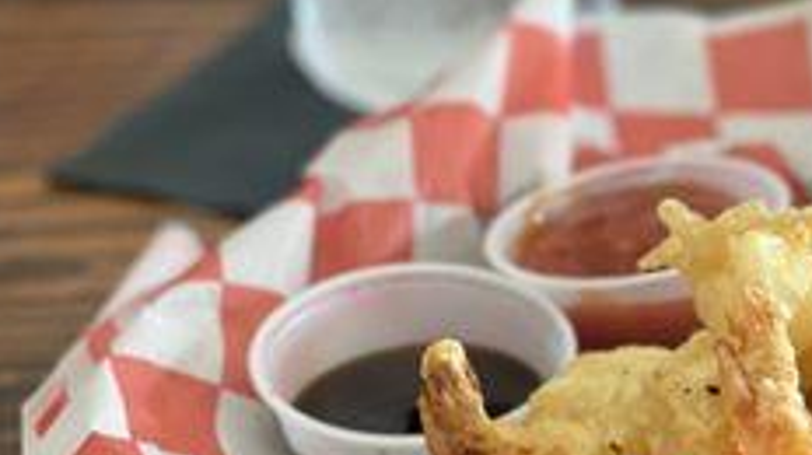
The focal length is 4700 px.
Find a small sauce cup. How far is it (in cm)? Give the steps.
Pixel: (376, 330)
Opposite edges: (285, 435), (523, 285)
Size in the image = sqrt((523 - 285)^2 + (435 - 285)^2) = 281 px
Real size: about 5.2 cm
Distance = focal length * real size / size in the image = 4700 * 5.2 / 281 = 87.0 cm
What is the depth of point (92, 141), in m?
1.033
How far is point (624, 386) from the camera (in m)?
0.805
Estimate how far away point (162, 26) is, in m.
1.108
